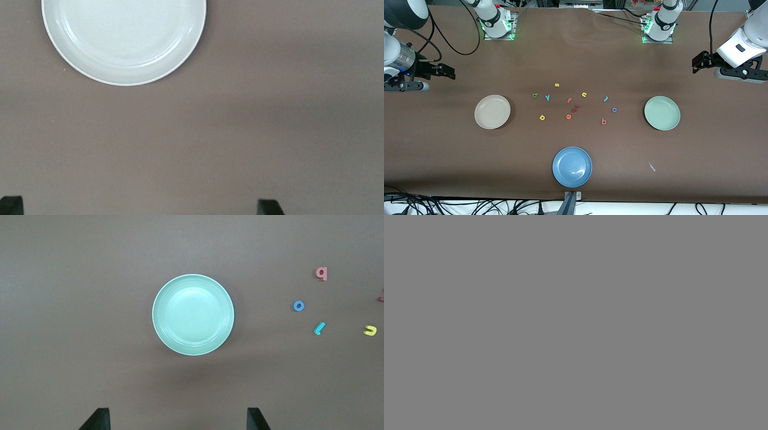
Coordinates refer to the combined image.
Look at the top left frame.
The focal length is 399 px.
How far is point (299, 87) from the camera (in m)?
0.537
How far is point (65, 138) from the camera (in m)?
0.558
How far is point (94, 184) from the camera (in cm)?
58.0
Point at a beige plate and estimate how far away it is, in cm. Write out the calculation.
Position in the image: (123, 4)
Opposite edges: (41, 4), (206, 4)
Apparent span = 206 − 41 = 165 px
True span ≈ 20.1 cm
Distance from the camera = focal length × true span / apparent span = 399 × 20.1 / 165 = 48.6 cm
